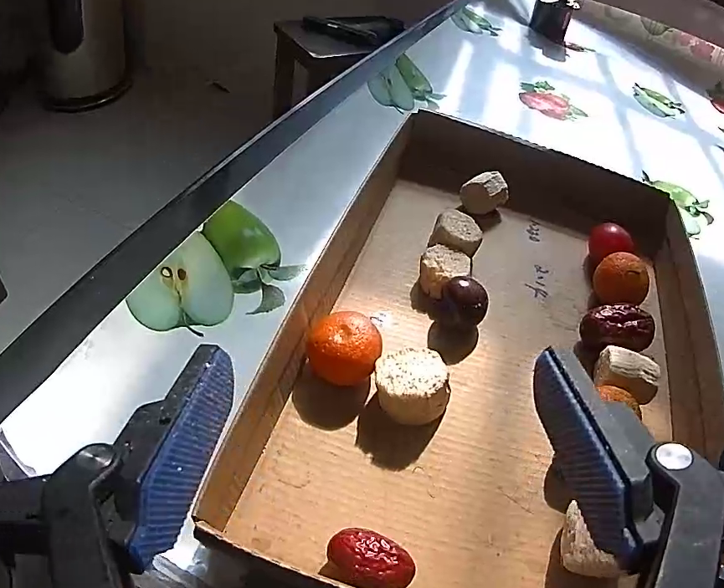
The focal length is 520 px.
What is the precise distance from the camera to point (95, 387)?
19.6 cm

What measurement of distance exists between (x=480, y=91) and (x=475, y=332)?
11.84 inches

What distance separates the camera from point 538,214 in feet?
1.10

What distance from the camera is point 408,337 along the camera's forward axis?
0.26 m

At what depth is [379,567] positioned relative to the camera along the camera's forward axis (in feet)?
0.54

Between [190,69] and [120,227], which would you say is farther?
[190,69]

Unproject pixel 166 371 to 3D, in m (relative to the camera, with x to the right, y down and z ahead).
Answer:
(-0.087, 0.037, 0.218)

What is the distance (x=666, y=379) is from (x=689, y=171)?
28.2 cm

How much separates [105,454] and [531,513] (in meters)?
0.18

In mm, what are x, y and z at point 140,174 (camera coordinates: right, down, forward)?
(-697, -352, 1470)

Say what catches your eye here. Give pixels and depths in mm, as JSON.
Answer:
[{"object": "bright red date", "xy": [371, 557], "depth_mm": 166}, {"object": "mandarin", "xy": [343, 348], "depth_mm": 216}, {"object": "cardboard tray", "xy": [254, 396], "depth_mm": 187}]

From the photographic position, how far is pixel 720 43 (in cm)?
101.3

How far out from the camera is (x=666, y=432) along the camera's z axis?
0.758 feet

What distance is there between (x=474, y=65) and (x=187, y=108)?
1.53 meters

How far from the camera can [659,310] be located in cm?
29.3

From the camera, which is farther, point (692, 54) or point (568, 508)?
point (692, 54)

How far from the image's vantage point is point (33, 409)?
0.569ft
